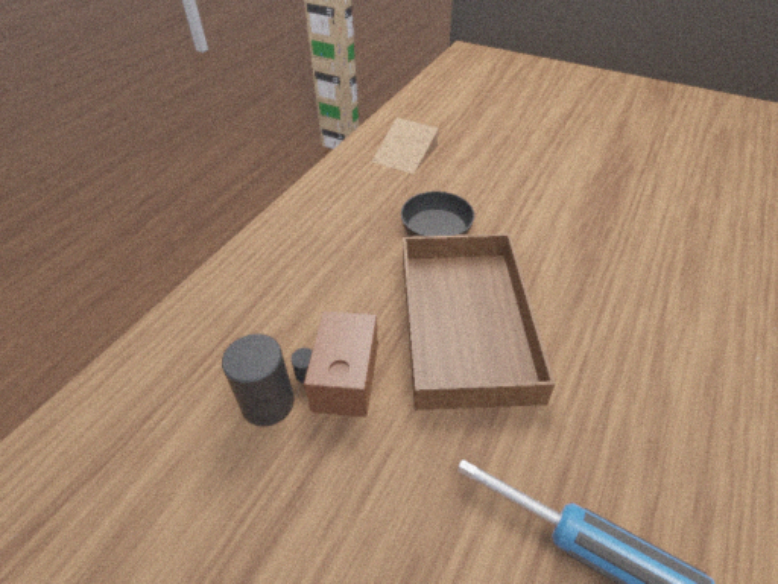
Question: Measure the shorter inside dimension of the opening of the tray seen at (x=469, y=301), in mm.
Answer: 86

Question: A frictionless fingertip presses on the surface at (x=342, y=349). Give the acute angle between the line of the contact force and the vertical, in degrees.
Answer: 0

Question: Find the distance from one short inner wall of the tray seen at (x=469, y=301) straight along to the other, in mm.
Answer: 145

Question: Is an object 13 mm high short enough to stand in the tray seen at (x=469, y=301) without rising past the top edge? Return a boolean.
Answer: True

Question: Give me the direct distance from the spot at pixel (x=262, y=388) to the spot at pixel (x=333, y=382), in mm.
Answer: 44

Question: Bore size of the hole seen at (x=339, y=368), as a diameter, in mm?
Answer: 14

